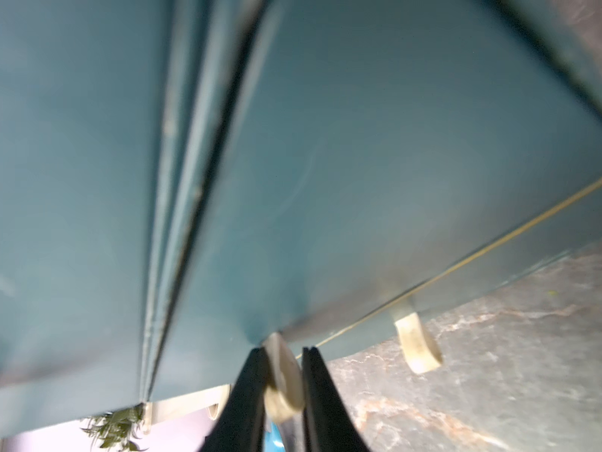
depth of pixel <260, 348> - 91 mm
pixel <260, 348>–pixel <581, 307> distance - 126 mm
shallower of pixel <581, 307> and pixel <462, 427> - pixel <581, 307>
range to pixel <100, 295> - 48 mm
